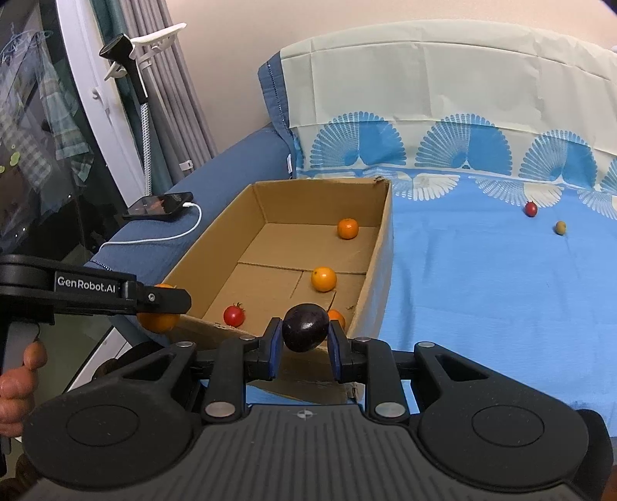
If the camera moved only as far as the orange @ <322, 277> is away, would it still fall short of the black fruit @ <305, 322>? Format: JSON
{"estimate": "no"}
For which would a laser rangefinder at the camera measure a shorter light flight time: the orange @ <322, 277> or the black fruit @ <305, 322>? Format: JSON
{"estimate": "the black fruit"}
